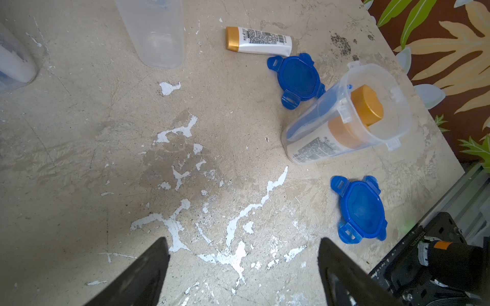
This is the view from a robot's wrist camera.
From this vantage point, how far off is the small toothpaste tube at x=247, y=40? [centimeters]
29.0 centimeters from the camera.
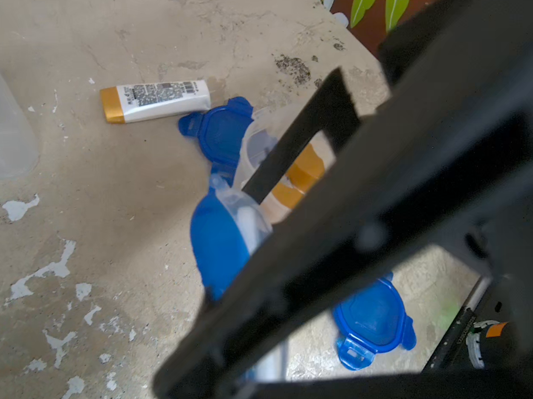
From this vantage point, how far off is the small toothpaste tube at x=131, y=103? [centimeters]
31.0 centimeters from the camera.
